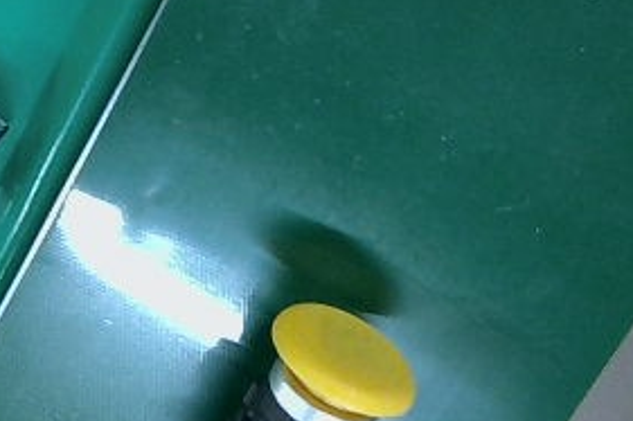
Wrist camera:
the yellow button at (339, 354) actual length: 4 cm
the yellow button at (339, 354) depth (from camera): 25 cm
